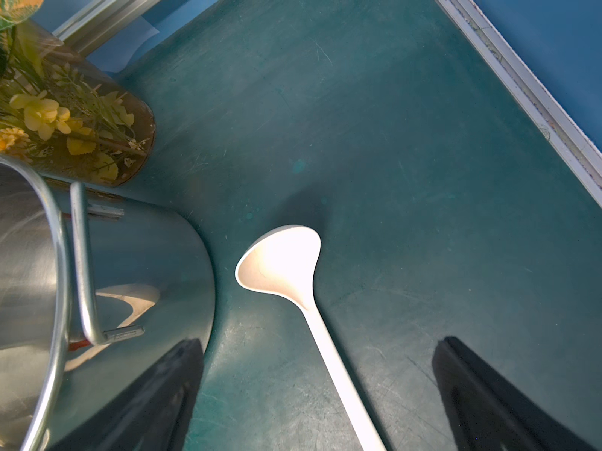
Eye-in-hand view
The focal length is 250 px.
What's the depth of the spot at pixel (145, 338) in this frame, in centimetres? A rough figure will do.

I'd estimate 23 centimetres.

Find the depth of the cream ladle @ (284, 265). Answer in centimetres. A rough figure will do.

27 centimetres, roughly.

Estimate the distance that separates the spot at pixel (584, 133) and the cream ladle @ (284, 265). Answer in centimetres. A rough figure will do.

They're about 35 centimetres apart.

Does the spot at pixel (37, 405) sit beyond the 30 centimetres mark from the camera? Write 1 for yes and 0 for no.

0

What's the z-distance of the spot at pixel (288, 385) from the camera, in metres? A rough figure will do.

Somewhere near 0.29 metres.

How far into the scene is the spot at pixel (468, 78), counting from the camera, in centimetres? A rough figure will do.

Looks like 28 centimetres.

